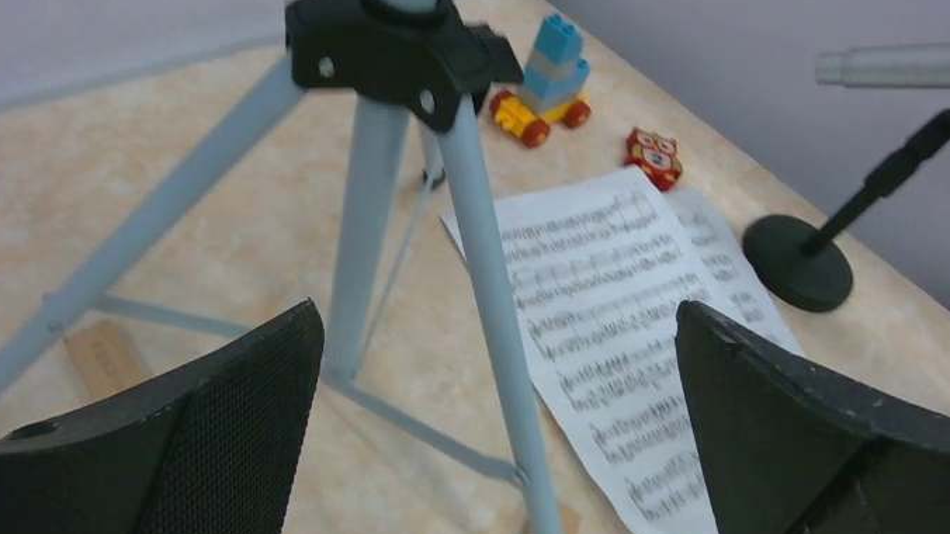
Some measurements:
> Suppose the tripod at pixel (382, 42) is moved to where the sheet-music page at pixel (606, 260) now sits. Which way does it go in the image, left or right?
right
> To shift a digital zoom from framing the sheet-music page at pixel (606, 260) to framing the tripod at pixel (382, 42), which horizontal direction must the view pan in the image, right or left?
left
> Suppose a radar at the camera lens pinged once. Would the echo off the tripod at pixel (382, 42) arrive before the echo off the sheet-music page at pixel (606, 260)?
yes
